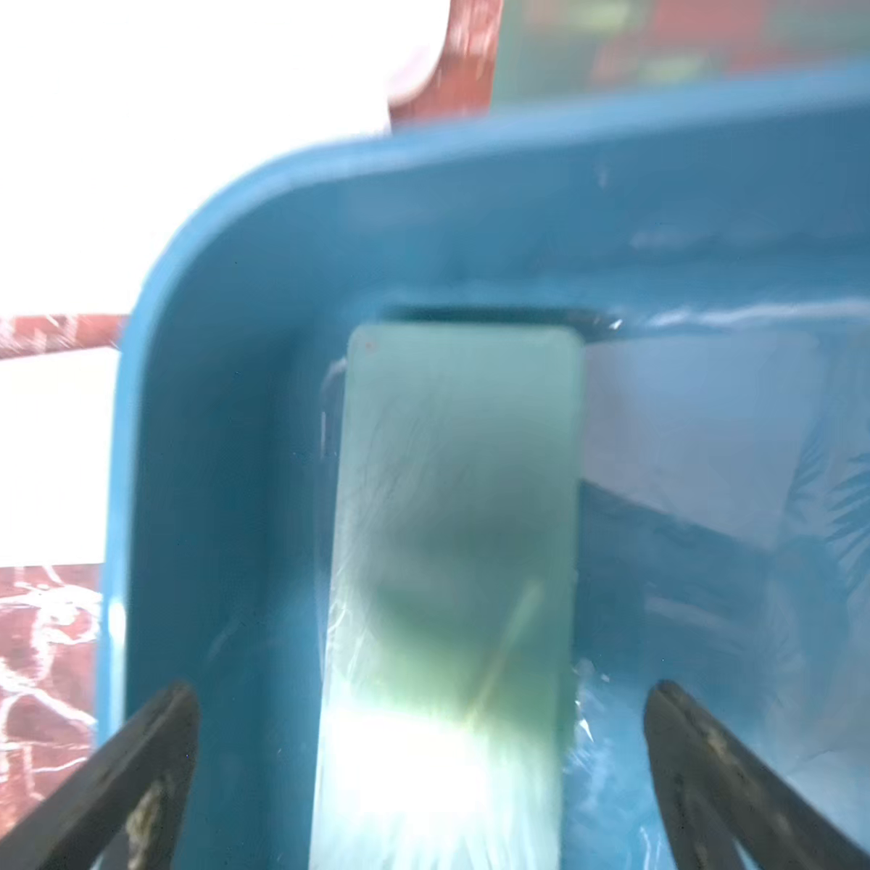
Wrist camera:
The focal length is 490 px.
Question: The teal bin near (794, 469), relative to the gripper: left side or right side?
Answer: right

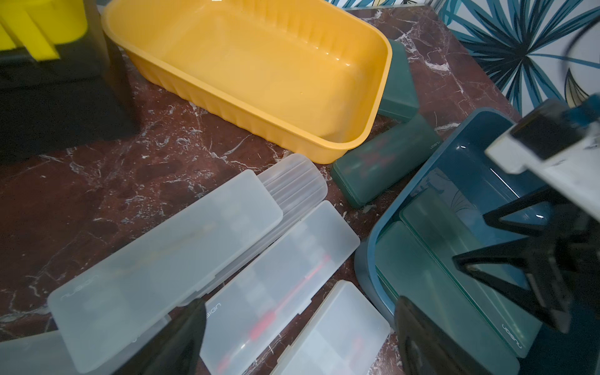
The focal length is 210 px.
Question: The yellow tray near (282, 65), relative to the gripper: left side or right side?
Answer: left

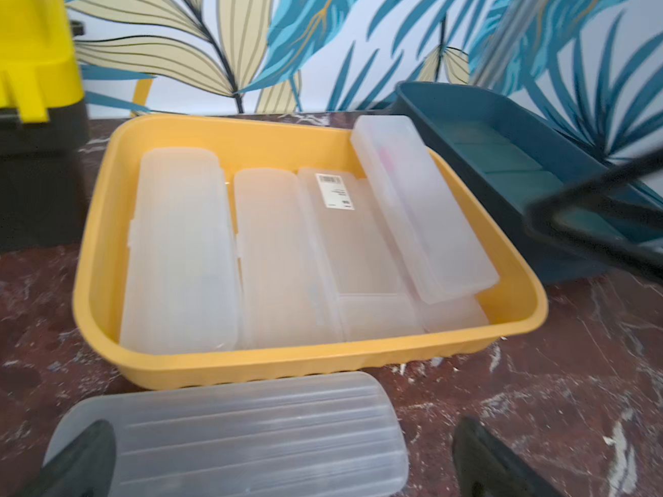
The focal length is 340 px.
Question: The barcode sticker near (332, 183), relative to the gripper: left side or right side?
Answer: right

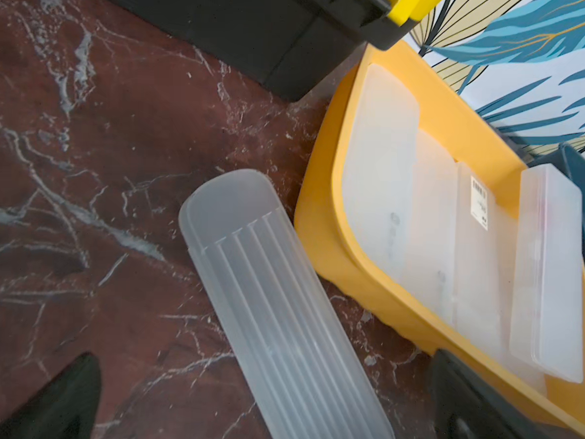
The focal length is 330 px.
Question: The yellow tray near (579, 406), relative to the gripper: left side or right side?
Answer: right

